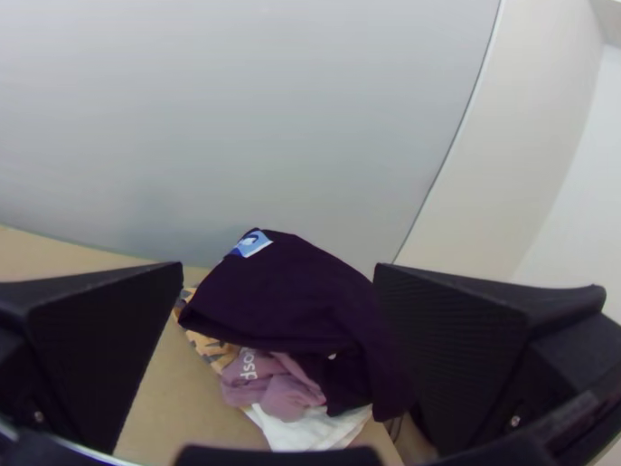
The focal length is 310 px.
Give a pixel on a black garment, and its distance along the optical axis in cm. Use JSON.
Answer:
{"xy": [299, 288], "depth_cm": 32.4}

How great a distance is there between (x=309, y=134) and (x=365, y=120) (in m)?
0.118

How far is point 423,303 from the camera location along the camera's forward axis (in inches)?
3.16

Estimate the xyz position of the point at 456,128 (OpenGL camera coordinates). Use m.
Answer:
(0.360, 0.238, -0.662)

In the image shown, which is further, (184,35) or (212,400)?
(184,35)

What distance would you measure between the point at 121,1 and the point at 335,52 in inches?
14.28

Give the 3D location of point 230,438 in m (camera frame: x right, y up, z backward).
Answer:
(-0.084, -0.240, -0.292)

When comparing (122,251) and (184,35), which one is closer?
(184,35)

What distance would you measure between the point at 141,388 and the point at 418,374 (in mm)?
343

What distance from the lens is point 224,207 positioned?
1.798 feet

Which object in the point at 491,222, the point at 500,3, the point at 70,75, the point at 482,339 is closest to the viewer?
the point at 482,339

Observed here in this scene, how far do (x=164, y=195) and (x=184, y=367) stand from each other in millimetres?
294

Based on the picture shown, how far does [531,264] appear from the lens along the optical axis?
3.971 ft

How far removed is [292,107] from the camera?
49.4 centimetres

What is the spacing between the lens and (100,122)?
0.381m

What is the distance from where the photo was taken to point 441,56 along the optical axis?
54.0 centimetres

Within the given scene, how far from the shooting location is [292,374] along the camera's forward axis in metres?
0.328

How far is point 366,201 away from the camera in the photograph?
670 millimetres

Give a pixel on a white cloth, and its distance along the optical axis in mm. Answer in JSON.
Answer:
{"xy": [312, 429], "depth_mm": 281}
